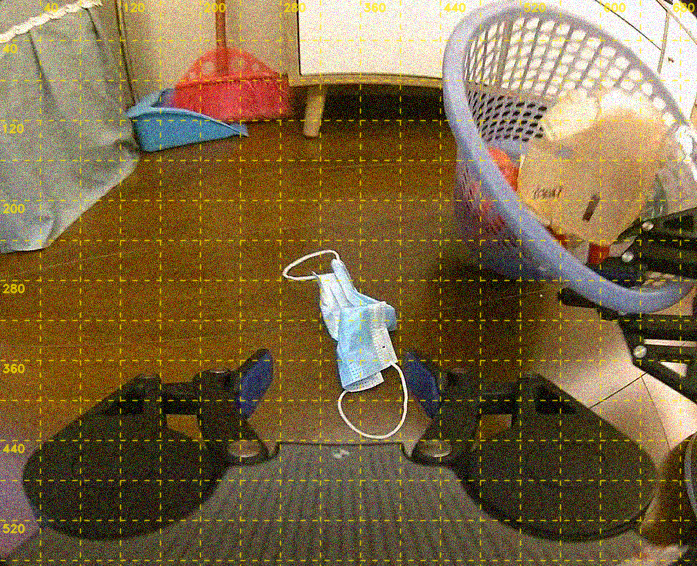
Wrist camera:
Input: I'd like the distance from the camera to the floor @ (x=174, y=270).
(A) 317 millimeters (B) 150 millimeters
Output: A
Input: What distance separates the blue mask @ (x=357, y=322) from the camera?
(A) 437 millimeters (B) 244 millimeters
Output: B
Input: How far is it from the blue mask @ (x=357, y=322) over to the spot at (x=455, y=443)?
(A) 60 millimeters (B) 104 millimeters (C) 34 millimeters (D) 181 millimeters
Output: D
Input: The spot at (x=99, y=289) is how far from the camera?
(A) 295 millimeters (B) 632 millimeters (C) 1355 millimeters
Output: A
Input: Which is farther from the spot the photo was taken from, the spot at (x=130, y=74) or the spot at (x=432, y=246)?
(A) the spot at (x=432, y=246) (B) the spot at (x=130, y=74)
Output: B
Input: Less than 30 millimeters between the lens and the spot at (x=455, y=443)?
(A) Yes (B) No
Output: B
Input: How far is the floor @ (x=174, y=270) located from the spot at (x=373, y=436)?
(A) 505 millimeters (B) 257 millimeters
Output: B
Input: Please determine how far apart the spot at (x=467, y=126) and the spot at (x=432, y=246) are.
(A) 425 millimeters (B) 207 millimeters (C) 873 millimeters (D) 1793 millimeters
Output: B
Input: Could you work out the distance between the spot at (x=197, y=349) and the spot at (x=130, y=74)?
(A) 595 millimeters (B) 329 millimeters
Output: A
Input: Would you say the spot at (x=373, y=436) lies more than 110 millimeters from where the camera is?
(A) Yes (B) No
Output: A
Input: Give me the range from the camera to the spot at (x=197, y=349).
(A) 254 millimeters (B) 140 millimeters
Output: A
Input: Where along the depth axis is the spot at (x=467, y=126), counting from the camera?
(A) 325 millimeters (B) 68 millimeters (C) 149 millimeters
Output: C
